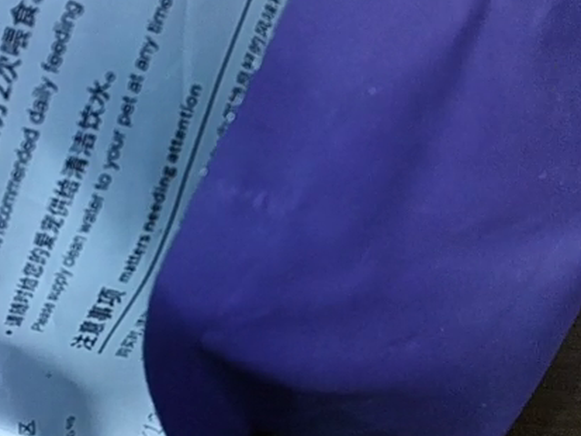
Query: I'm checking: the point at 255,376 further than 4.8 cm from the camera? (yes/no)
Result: yes
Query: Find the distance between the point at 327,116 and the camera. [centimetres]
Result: 10.8 cm
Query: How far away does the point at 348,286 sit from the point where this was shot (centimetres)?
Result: 11.3 cm
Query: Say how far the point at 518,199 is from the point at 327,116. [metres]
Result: 0.052 m
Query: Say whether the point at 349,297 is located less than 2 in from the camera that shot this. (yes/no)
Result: no
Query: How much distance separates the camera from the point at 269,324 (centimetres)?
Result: 11.0 cm
